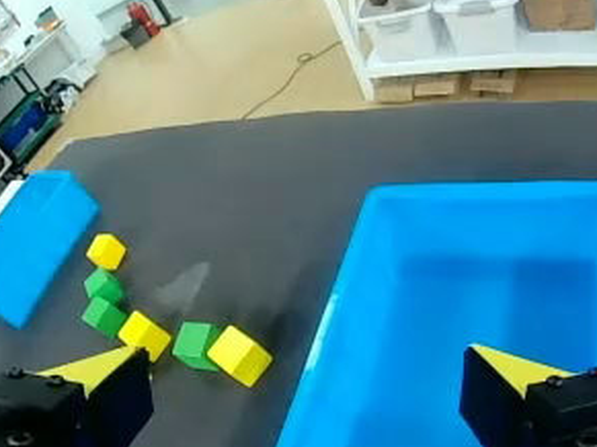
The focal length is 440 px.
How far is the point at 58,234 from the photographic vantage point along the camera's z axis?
533 mm

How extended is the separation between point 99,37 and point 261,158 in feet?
16.789

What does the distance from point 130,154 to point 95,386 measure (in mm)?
661

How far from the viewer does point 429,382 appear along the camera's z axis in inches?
10.16

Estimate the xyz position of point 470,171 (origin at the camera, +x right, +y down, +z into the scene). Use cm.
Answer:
(14.9, -4.5, 35.4)

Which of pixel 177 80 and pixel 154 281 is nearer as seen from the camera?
pixel 154 281

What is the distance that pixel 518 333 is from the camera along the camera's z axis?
0.249 metres

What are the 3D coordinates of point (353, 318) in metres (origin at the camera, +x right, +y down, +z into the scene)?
(0.033, 0.058, 0.257)

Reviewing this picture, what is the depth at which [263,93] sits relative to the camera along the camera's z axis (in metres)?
2.222

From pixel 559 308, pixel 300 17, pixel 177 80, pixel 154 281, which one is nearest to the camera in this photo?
pixel 559 308

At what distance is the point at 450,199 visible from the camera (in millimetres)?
259

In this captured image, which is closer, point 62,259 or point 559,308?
point 559,308

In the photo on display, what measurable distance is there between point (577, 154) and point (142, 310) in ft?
1.439

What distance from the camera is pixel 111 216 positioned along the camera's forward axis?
1.884ft

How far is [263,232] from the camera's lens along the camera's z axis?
42.0 cm

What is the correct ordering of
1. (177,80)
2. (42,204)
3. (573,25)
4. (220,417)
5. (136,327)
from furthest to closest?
(177,80)
(573,25)
(42,204)
(136,327)
(220,417)

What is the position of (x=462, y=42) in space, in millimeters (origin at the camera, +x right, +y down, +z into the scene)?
(578, -643, 1367)

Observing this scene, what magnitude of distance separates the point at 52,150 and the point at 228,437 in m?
3.752

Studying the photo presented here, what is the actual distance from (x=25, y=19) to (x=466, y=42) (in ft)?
15.016

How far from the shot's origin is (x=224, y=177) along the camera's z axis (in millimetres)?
507

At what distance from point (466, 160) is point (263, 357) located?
9.46 inches

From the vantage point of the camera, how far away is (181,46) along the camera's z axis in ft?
11.317
